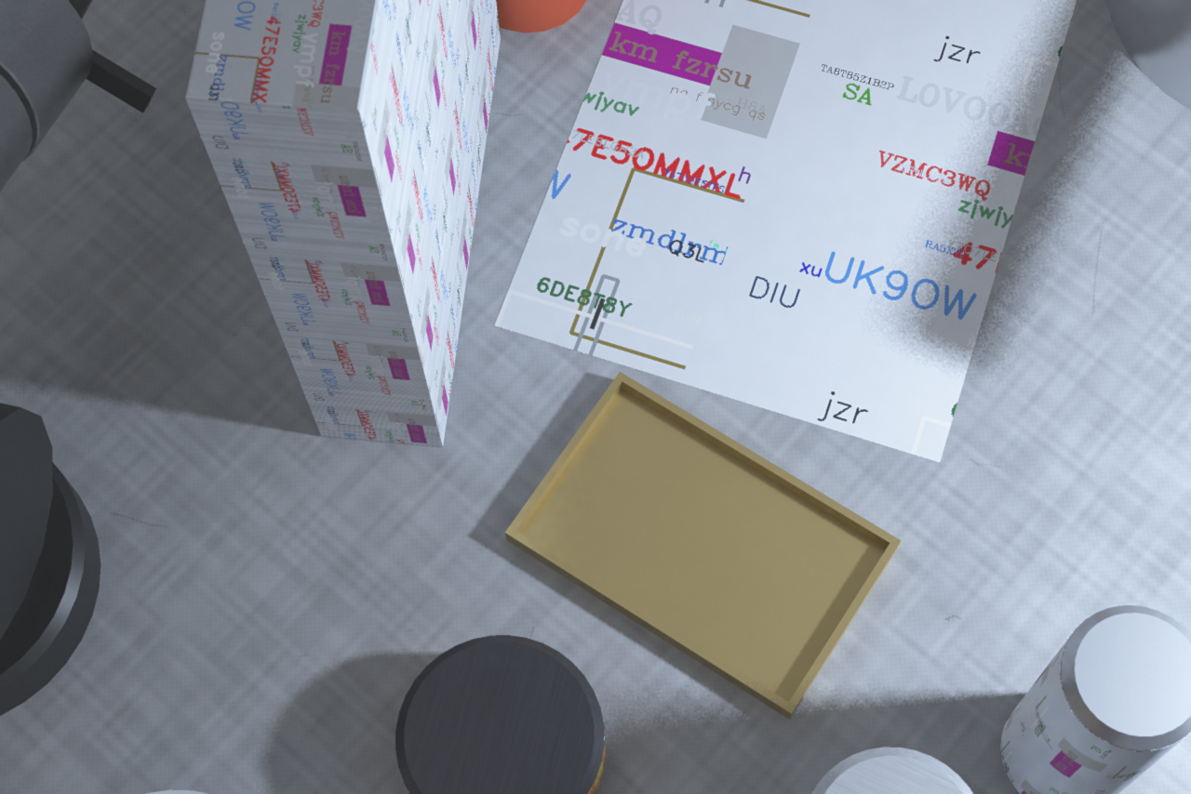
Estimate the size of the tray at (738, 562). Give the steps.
Actual size ≈ 14.5 cm
Opposite edges: (563, 451), (845, 630)
Size in pixels = √((845 − 563)² + (630 − 451)²) = 334 px
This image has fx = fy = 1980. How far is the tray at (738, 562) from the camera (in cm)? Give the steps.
Depth = focal length × actual size / size in pixels = 1980 × 14.5 / 334 = 86.0 cm
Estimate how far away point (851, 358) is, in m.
0.898
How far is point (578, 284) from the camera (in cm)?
91.4
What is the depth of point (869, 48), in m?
0.959
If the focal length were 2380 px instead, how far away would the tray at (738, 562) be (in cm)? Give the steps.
Depth = focal length × actual size / size in pixels = 2380 × 14.5 / 334 = 103.3 cm
